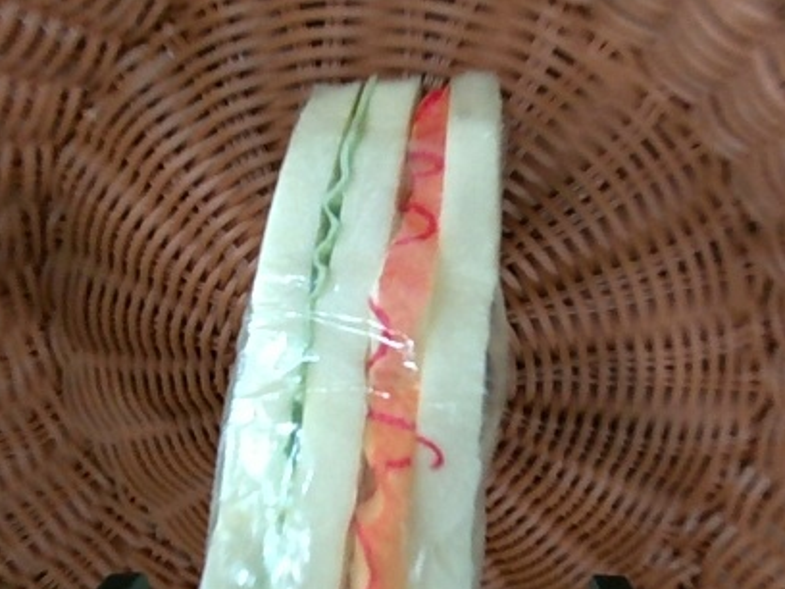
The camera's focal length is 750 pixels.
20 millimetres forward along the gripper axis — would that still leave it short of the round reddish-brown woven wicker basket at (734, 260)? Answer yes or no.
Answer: yes
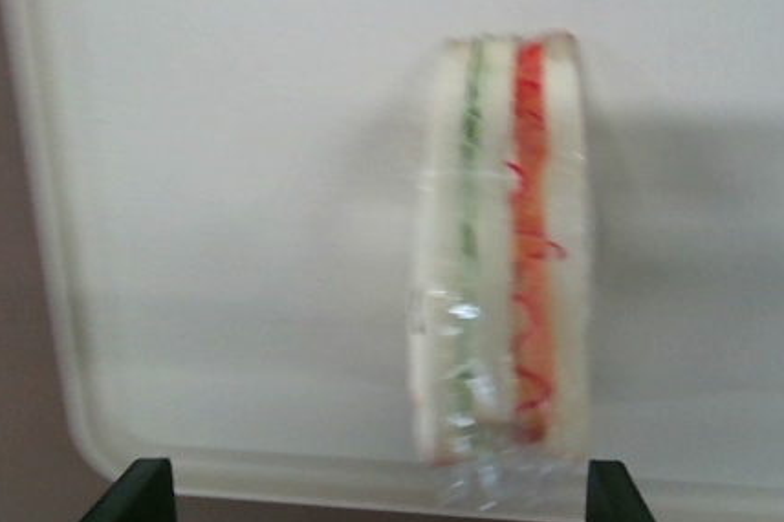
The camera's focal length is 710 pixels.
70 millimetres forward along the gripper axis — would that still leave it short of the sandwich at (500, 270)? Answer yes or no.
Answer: no
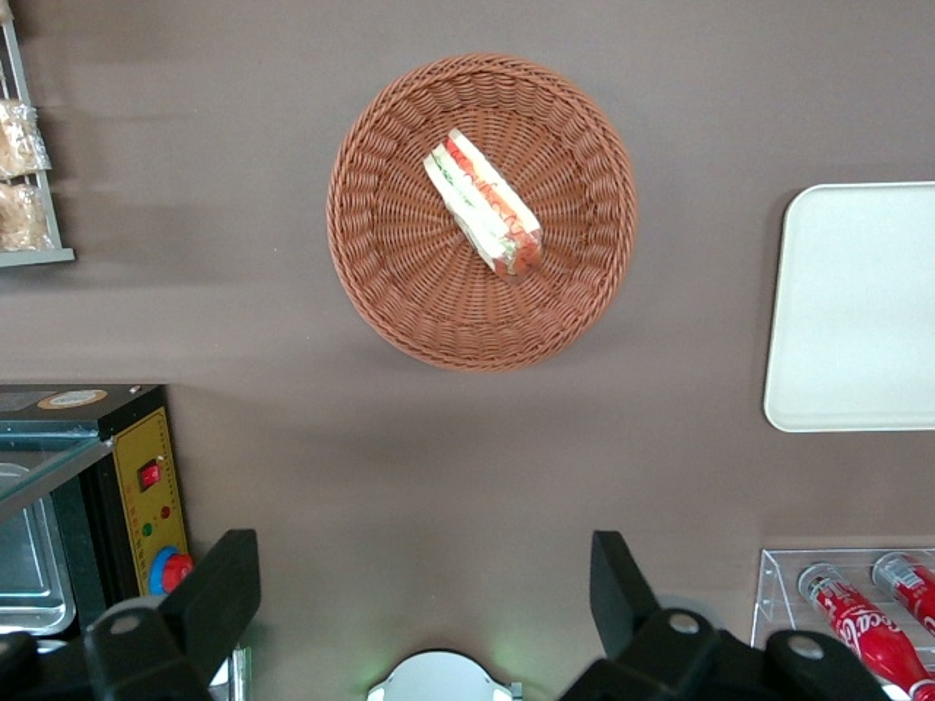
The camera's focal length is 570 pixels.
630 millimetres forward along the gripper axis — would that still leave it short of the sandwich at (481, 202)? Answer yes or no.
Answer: no
